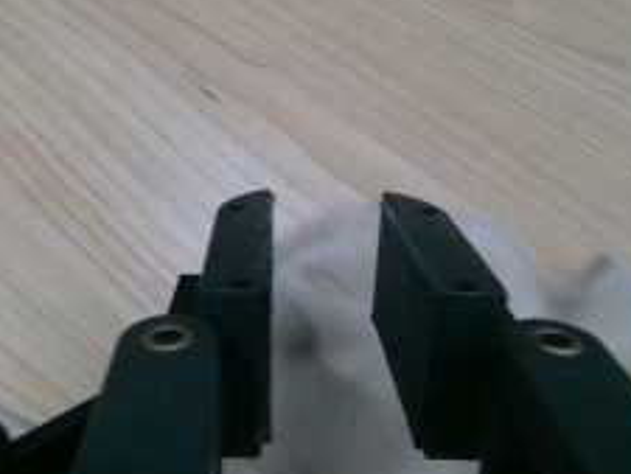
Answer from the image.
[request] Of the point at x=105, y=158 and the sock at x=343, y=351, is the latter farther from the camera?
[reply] No
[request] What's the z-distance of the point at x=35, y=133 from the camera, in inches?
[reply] 6.6 in
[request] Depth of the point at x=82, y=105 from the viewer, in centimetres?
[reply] 17.6 cm
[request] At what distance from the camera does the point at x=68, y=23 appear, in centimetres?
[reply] 19.5 cm
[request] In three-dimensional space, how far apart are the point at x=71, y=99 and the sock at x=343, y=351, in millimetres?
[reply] 109 mm
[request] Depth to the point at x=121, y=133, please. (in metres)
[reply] 0.172 m
